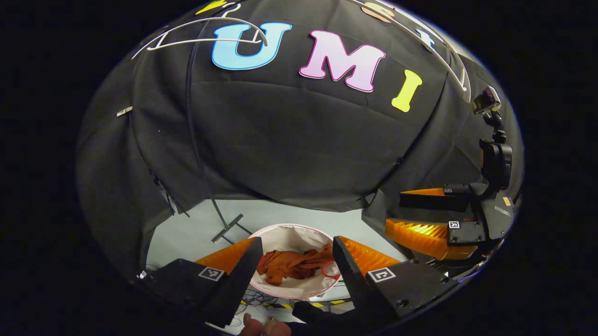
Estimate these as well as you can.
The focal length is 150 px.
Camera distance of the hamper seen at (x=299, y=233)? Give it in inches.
23.5

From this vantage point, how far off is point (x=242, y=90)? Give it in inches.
20.7

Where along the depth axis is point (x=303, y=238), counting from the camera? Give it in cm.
61.0

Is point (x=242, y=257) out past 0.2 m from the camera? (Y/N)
N.

